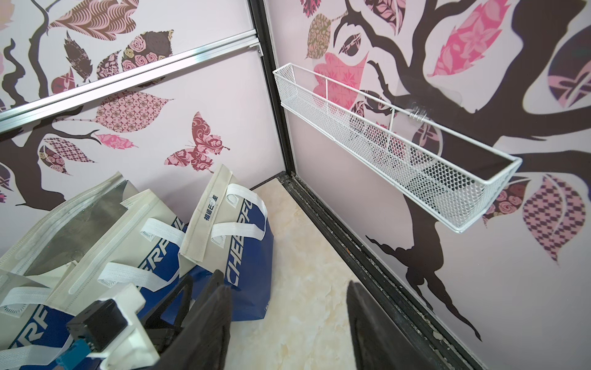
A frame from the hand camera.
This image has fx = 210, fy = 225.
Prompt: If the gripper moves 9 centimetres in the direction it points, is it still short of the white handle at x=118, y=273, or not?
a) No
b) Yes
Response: b

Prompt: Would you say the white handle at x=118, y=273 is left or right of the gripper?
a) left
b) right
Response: a

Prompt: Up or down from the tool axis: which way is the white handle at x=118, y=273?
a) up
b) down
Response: b

